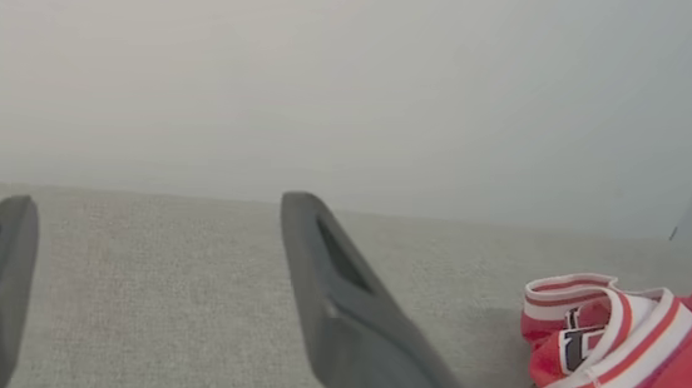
1. Check whether the distance from the camera to the point at (216,238) is below 30 cm. Answer yes or no.
no
2. Could you check if the point at (192,250) is closer to the camera than 20 cm? Answer yes or no.
no
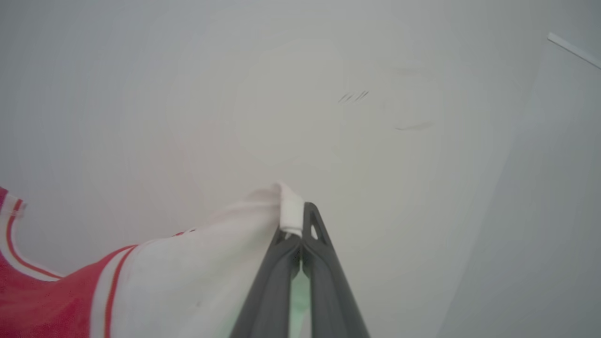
3. Check whether the distance from the camera to the point at (410,129) is below 70 cm. Answer yes or no.
yes
4. Could you check if the point at (189,135) is closer to the camera than 60 cm? Answer yes or no.
yes
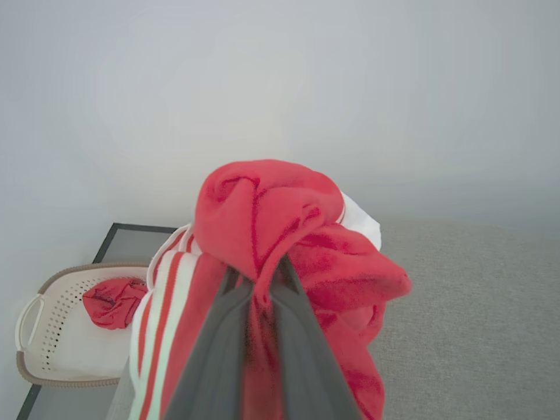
5. Check whether the distance from the camera to the point at (458,295) is below 22 cm. Answer yes or no.
no
6. Could you check if the point at (433,358) is closer to the camera than 70 cm? Answer yes or no.
yes
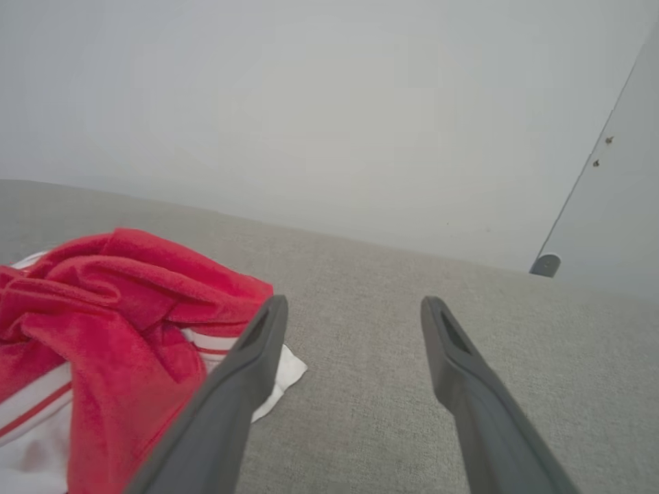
7. Check whether the distance from the camera to the point at (573,338) is below 49 cm. Answer yes or no.
yes
8. Could you check if the point at (184,457) is closer to the camera than 10 cm? Answer yes or no.
yes
